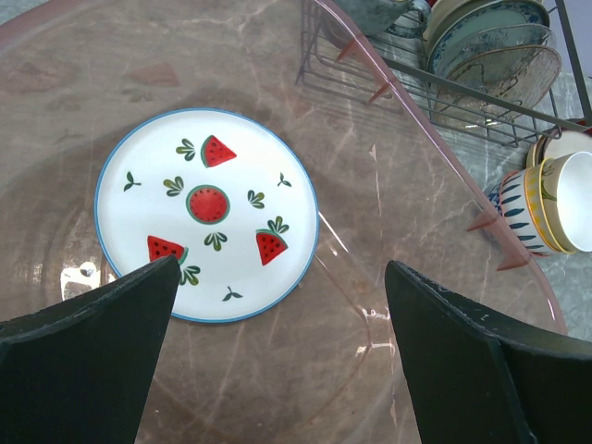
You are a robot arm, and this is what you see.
<question>Can you see if the rack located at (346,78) is left of the fingertips?
A) No
B) Yes</question>
<answer>A)</answer>
<question>Left or right: where is the strawberry-print plate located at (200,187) relative to the jaws?
A) right
B) left</question>
<answer>B)</answer>
<question>how far forward along the gripper's axis is the strawberry-print plate relative to the finger tips
A) 0.30m
B) 0.17m
C) 0.09m</question>
<answer>B)</answer>
<question>Looking down the gripper's axis, how far ahead of the tips is the rack?
A) 0.08m
B) 0.37m
C) 0.13m
D) 0.22m</question>
<answer>B)</answer>
